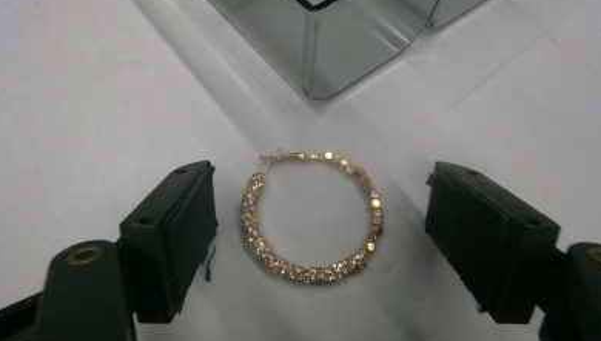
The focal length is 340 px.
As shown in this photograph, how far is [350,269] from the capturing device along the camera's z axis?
98 mm

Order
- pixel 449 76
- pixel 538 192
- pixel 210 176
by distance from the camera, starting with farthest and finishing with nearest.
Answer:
pixel 449 76 > pixel 538 192 > pixel 210 176

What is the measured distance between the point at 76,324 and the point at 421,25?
5.75 inches

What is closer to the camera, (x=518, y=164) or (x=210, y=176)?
(x=210, y=176)

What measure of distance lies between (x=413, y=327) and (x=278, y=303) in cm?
3.8

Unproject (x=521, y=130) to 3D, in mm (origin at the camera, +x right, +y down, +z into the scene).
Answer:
(80, -14, 122)

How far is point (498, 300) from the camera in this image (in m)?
0.07

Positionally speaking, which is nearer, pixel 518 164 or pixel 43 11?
pixel 518 164

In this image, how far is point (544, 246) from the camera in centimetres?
6.2

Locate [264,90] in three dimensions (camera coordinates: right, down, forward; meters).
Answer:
(-0.014, -0.030, 0.126)

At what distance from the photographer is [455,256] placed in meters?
0.08

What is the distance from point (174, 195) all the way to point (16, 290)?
64 millimetres

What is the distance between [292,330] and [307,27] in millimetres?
81

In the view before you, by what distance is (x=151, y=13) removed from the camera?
0.14 m

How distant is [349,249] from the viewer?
0.332 ft

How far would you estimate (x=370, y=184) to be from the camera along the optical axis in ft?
0.36

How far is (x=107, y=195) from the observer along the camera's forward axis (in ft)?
0.35
